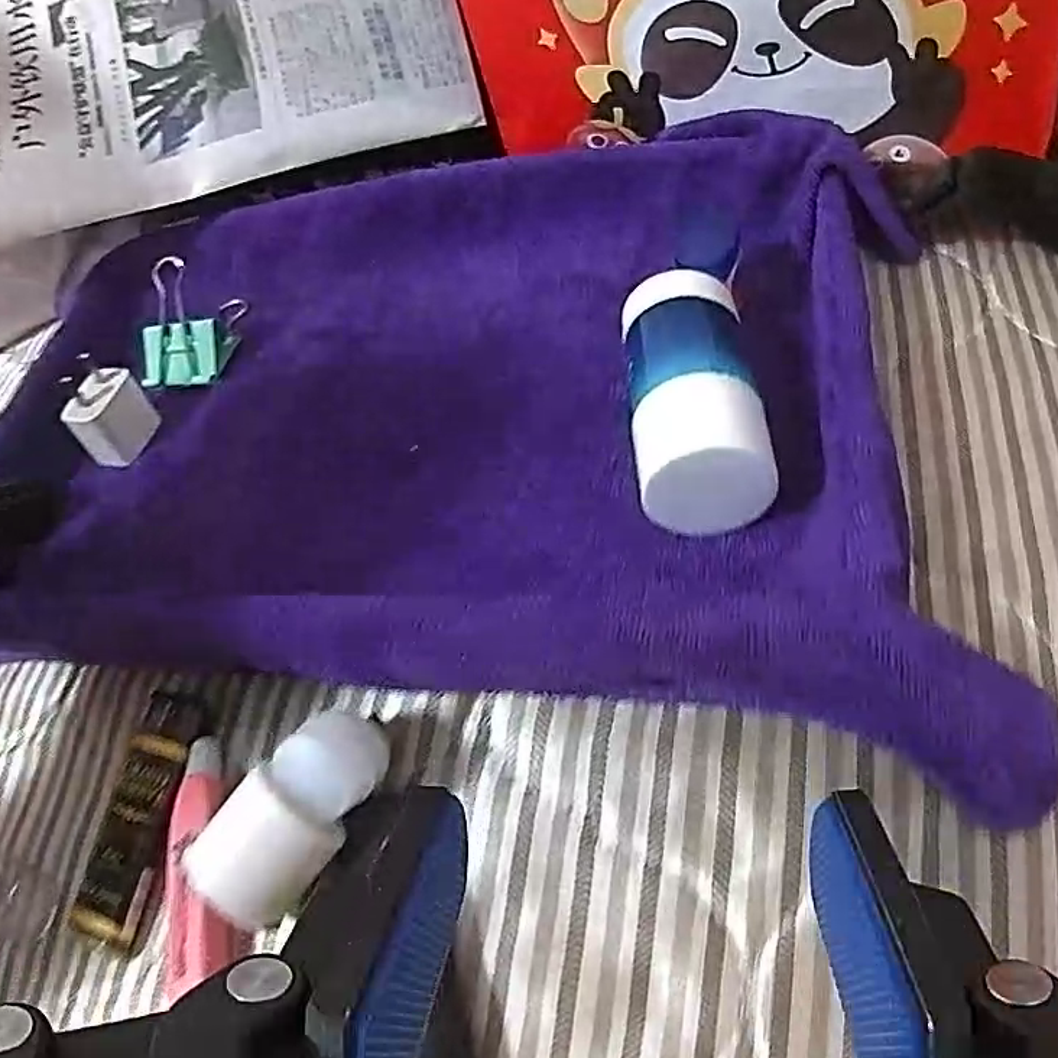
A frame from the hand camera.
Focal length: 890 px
If this camera image were flipped horizontally twice, which side of the small white bottle at pixel (297, 824) would the blue-and-white bottle at pixel (694, 398) be on: left or right?
right
Looking at this photo, which side of the blue-and-white bottle at pixel (694, 398) holds the pink tube, left or right?
left
Scanning upward from the bottom edge of the image, which of the small white bottle at pixel (297, 824) or the blue-and-white bottle at pixel (694, 398) do you hit last?
the blue-and-white bottle
